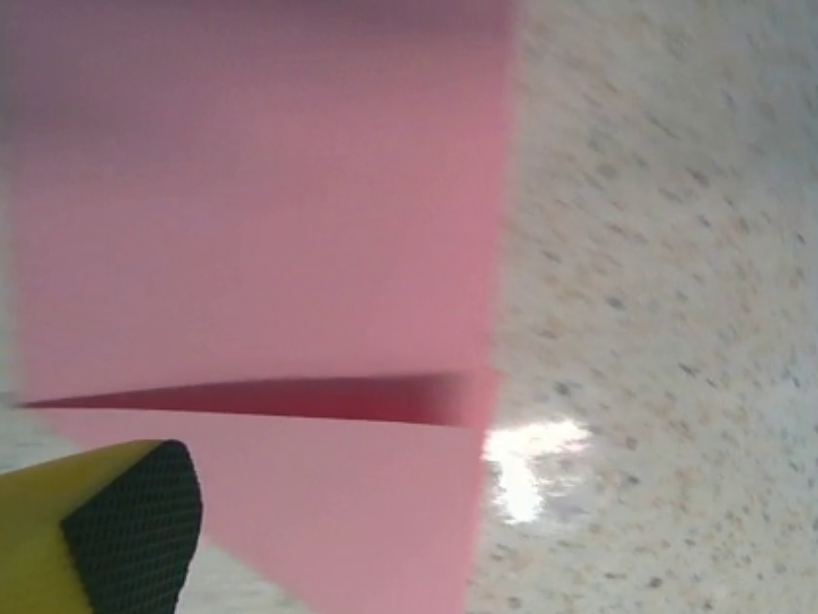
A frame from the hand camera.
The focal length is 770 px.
Question: sideways offset the paper at pixel <255, 114> vs gripper
Use centimeters. Roughly is fine.
Answer: 6 to the left

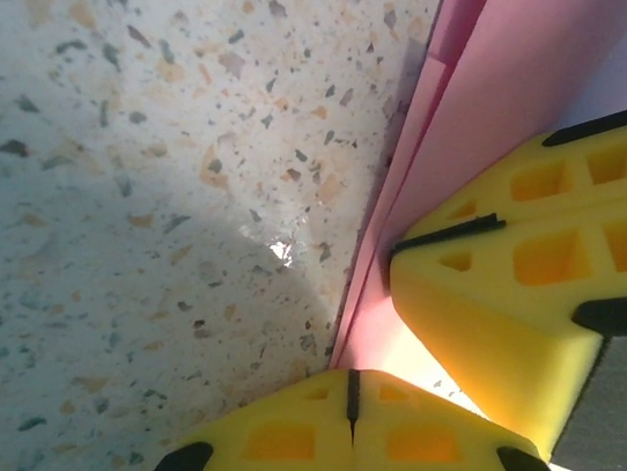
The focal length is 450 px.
Question: sideways offset the pink sheet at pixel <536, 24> vs gripper
Use centimeters. Roughly is fine.
Answer: 4 to the right

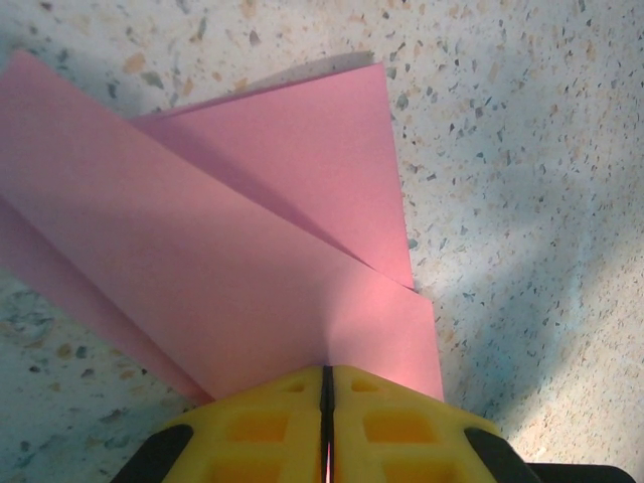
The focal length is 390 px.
Question: sideways offset the pink sheet at pixel <226, 294> vs gripper
Use centimeters. Roughly is fine.
Answer: 2 to the left

